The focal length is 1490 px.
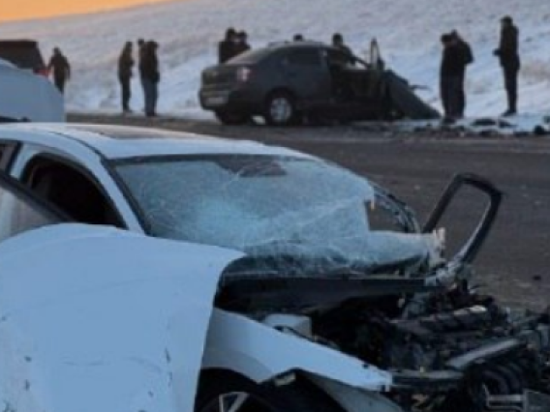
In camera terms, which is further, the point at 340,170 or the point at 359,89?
the point at 359,89

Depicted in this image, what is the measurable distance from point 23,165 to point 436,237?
70.8 inches

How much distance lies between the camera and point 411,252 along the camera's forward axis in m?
6.04

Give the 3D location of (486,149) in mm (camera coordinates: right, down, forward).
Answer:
(3160, -846, 22549)

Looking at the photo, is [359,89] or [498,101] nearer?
[359,89]

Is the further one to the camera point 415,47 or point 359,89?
point 415,47

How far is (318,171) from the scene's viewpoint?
21.7 ft

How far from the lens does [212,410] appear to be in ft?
17.1

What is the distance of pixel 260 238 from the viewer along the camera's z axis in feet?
19.0

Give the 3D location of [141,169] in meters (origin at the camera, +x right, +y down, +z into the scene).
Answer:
(-0.55, -0.15, 6.13)

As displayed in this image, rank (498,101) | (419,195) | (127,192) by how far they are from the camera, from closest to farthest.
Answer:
(127,192)
(419,195)
(498,101)

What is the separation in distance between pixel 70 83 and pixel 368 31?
22.4m

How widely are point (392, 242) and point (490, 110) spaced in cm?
2950

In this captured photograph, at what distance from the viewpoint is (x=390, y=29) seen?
259 ft

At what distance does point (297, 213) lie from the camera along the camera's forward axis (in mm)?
6058

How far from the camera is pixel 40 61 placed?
32742mm

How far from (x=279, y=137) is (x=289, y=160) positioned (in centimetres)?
1904

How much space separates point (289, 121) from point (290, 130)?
999 mm

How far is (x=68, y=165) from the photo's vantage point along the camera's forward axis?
6.26m

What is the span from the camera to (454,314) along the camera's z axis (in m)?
5.60

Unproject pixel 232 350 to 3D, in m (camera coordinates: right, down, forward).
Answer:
(-0.15, 0.50, 5.14)

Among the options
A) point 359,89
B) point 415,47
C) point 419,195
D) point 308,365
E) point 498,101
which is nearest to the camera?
point 308,365

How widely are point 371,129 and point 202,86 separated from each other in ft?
13.6
